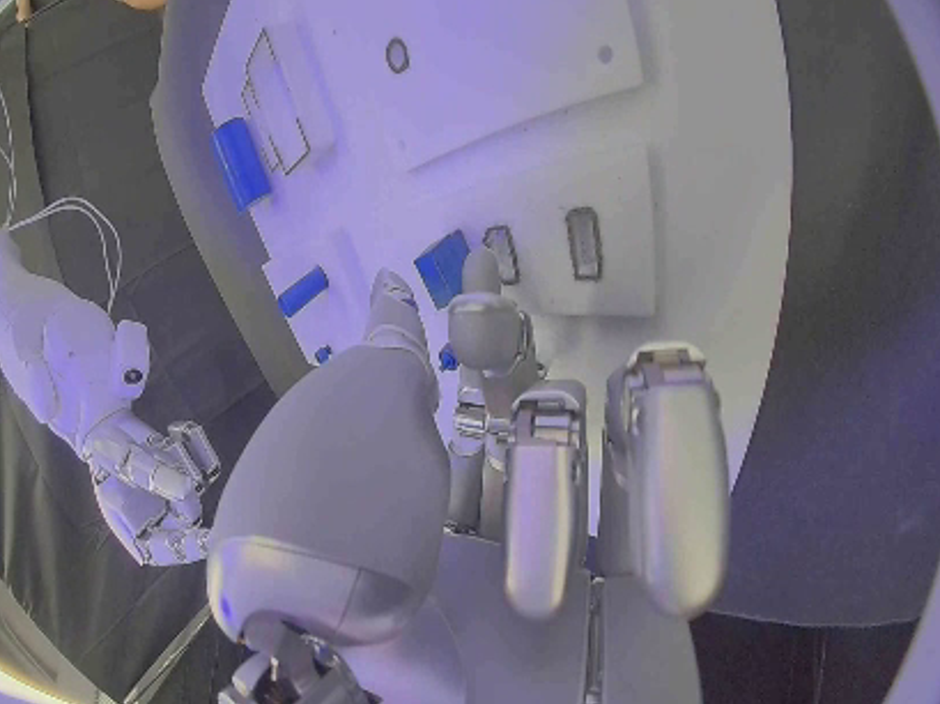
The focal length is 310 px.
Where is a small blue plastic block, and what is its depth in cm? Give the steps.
Position in the image: (247, 178)
Edge pixels: (224, 124), (256, 201)
Size in the image = sqrt((256 - 224)^2 + (201 - 124)^2) = 83 px
True size ≈ 5.9 cm
Distance from the camera = focal length * true size / size in the image = 310 * 5.9 / 83 = 22.0 cm
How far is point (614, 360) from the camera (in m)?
0.132
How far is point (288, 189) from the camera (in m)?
0.221
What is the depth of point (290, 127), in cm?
15.6
